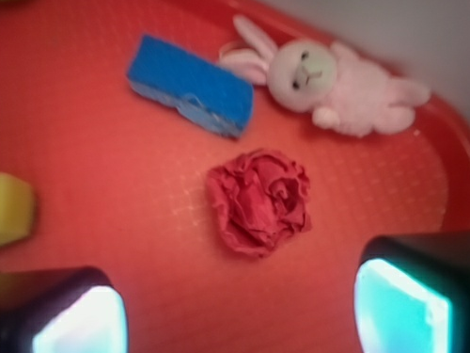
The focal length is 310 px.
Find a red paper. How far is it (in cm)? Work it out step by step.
Pixel: (259, 189)
Edge pixels: (249, 154), (276, 247)
Span in pixels = √((276 - 249)² + (247 - 154)²) = 97 px
Actual span ≈ 3.8 cm
Depth = focal length · actual span / span in pixels = 310 · 3.8 / 97 = 12.1 cm
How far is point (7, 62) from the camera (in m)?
0.16
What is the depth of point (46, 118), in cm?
15.7
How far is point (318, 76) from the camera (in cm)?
14.4
